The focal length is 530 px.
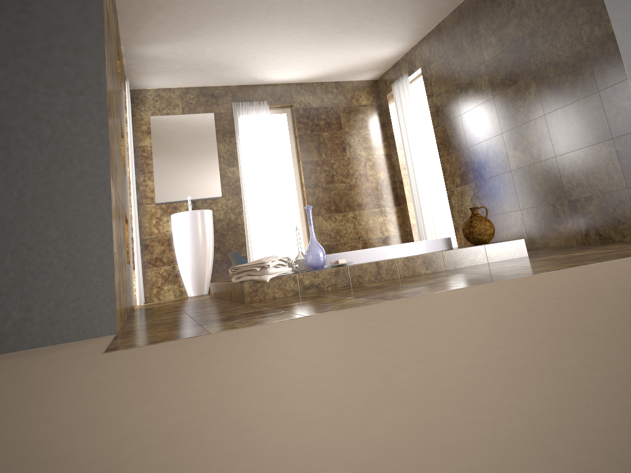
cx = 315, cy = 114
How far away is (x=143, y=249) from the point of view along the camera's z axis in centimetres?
601

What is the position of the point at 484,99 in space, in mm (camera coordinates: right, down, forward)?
(1650, -143, 5195)

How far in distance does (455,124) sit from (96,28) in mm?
4010

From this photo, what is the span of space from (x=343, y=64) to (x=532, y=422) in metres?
6.28

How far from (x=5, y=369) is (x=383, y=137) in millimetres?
5960

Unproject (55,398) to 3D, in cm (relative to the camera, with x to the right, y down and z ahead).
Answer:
(-51, 56, 104)

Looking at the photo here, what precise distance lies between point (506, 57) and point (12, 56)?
3.94 m

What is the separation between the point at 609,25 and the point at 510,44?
41.8 inches

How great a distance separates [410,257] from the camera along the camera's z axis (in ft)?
11.4

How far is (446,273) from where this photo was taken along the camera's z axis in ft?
10.3

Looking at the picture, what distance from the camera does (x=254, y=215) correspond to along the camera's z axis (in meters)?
6.43

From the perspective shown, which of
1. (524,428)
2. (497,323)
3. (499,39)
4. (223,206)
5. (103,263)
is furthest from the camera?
(223,206)

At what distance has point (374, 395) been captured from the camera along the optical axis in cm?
72

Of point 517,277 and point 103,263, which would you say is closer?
point 517,277

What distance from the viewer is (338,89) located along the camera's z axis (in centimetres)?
730

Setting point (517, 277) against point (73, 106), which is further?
point (73, 106)

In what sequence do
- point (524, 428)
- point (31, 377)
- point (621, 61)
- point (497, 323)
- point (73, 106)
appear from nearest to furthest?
1. point (524, 428)
2. point (497, 323)
3. point (31, 377)
4. point (73, 106)
5. point (621, 61)

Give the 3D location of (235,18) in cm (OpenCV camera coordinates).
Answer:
(-77, -91, 508)

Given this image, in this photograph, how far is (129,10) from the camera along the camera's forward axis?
4655mm

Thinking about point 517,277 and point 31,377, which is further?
point 517,277

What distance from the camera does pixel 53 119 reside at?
2.52 m

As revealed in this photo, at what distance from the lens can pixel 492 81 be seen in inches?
199

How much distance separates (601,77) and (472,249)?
1.58 meters
